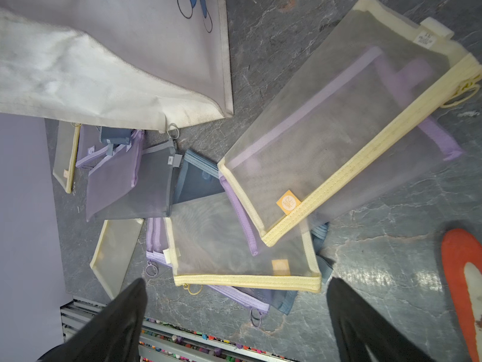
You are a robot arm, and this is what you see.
> How far forward must the end effector still travel before its fingertips draw even with the bag near (x=286, y=160)? Report lengths in cm.
15.3 centimeters
> Do we move right or left to line up with the bag near (x=286, y=160)?
right
